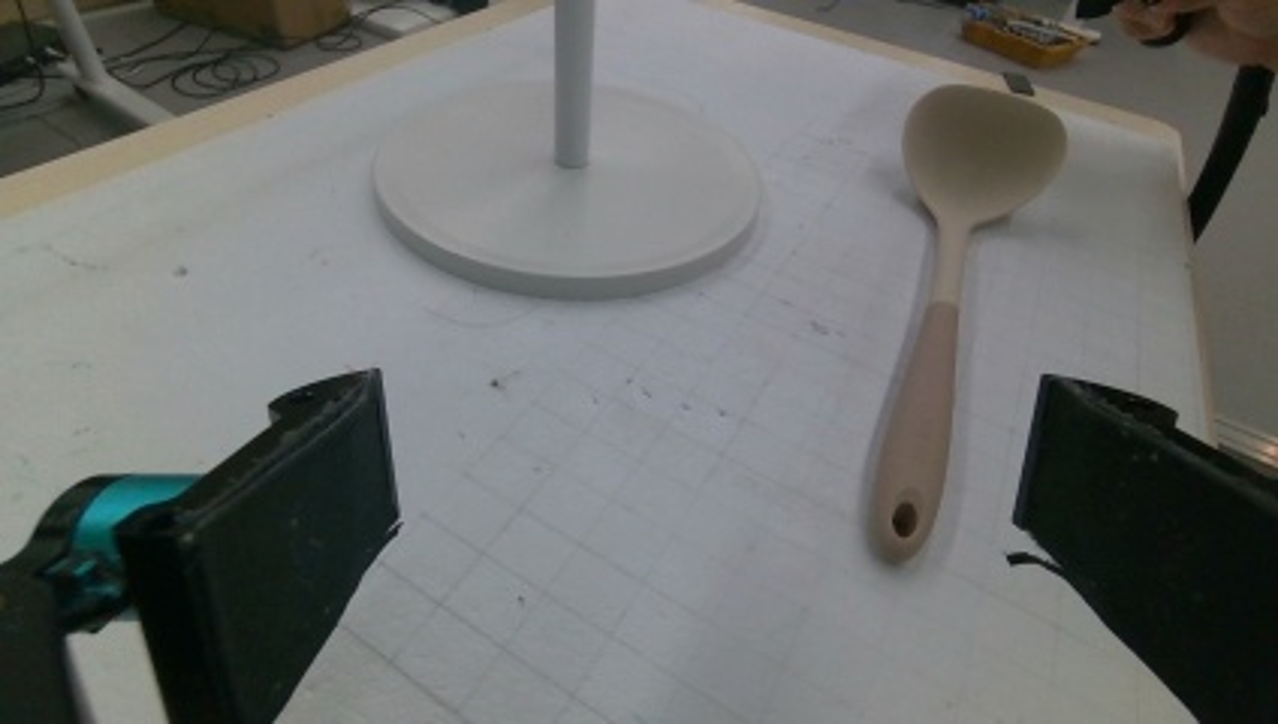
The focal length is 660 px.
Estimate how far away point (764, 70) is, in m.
0.523
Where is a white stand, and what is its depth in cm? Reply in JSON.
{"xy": [601, 221], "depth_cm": 32.5}
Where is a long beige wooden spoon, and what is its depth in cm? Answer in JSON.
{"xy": [984, 143], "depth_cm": 37.8}
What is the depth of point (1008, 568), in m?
0.220
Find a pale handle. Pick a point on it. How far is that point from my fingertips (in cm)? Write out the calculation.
Where the fingertips would meet: pixel (695, 405), depth ≈ 11.4 cm
Pale handle: pixel (911, 454), depth ≈ 23.4 cm
Forward = object depth − fingertip depth = 23.4 − 11.4 = 12.0 cm
Right of the fingertips ≈ 8.8 cm
Down from the fingertips ≈ 2.5 cm
Distance = √(forward² + right² + down²) = √(12.0² + 8.8² + 2.5²) = 15.1 cm
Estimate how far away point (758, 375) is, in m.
0.275
